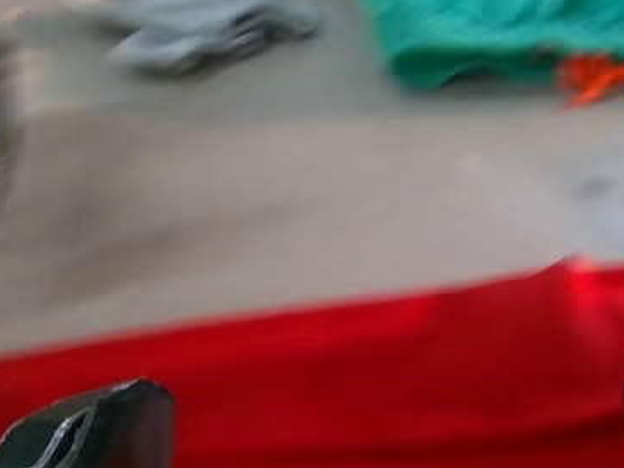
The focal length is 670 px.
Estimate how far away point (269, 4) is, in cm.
41.5
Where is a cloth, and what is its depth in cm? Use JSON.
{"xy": [187, 21], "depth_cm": 40.1}
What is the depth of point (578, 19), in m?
0.36
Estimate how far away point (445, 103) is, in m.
0.35
